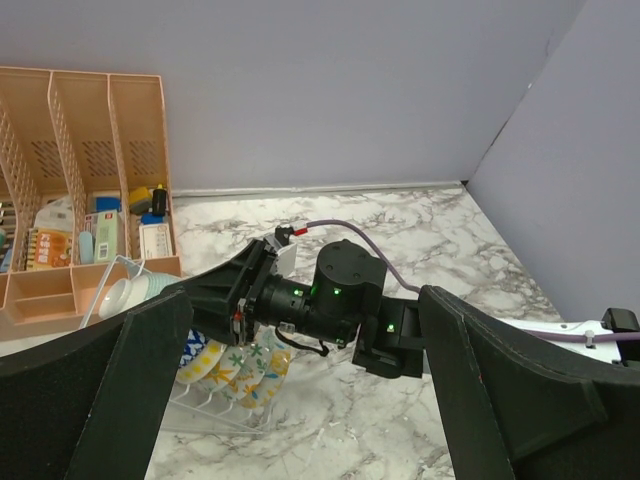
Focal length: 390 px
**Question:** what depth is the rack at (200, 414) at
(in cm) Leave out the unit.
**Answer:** 59.0

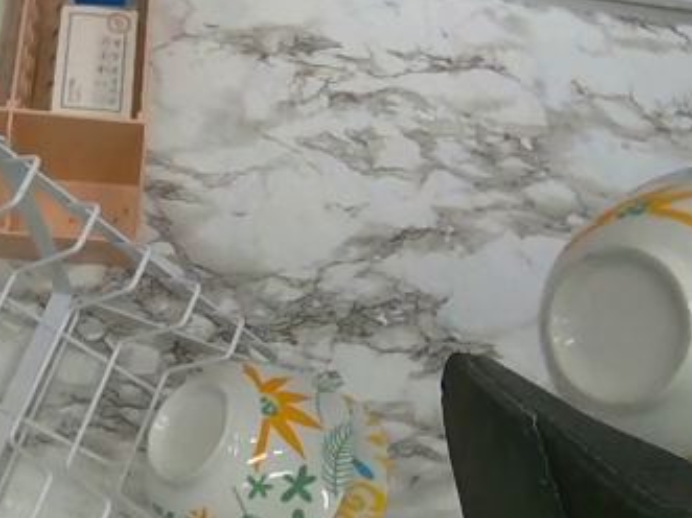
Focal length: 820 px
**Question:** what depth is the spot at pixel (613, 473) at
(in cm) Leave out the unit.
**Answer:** 9.1

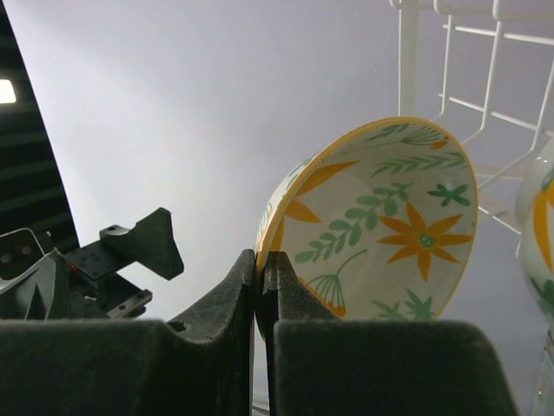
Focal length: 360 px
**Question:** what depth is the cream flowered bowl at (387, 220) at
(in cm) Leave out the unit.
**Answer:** 19.8

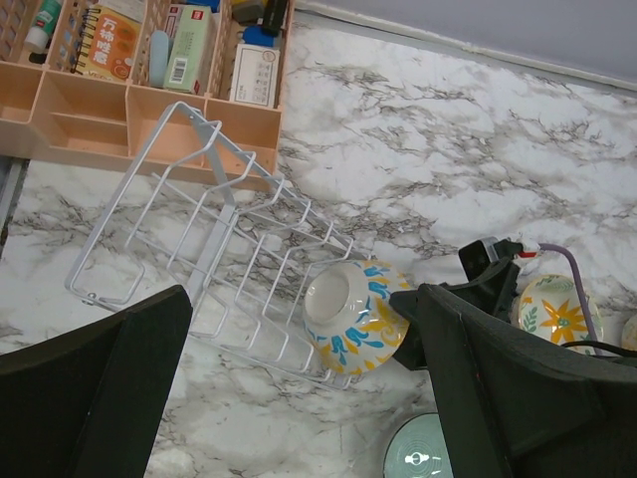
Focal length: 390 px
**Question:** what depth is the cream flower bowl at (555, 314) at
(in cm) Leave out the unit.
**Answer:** 52.2

